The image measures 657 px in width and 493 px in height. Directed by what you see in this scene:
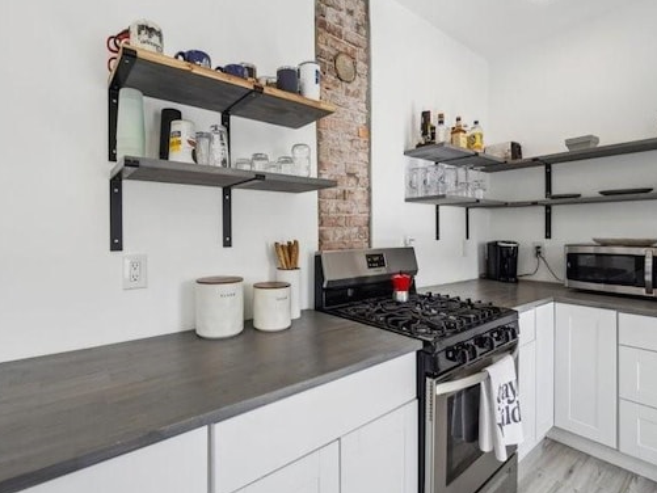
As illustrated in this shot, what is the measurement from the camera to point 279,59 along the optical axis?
1700 millimetres

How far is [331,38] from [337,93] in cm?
30

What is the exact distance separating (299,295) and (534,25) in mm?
2599

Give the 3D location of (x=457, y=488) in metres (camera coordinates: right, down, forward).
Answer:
(0.49, 0.94, 1.46)

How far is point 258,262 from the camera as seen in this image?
5.37ft

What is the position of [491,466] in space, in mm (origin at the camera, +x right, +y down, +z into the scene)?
(708, 965, 1665)

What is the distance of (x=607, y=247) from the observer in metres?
2.29

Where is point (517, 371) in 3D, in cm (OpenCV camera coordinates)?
(92, 61, 185)

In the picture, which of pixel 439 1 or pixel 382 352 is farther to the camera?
pixel 439 1

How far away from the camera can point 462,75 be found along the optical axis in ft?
9.37

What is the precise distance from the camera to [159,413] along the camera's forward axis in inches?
30.8

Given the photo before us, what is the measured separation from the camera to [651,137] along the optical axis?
7.91ft

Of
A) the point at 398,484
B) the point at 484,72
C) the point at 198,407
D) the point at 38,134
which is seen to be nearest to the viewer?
the point at 198,407

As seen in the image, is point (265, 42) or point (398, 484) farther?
point (265, 42)

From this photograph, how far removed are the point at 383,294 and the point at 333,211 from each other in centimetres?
54

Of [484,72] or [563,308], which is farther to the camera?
[484,72]

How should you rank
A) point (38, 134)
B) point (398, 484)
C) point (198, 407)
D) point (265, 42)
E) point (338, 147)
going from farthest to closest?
1. point (338, 147)
2. point (265, 42)
3. point (398, 484)
4. point (38, 134)
5. point (198, 407)

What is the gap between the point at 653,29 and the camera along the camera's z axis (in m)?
2.38

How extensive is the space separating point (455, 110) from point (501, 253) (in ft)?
3.78

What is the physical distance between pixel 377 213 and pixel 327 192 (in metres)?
0.43

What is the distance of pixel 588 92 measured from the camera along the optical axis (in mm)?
2642

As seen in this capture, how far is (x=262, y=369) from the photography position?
1.05m

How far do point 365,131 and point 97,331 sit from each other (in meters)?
1.67
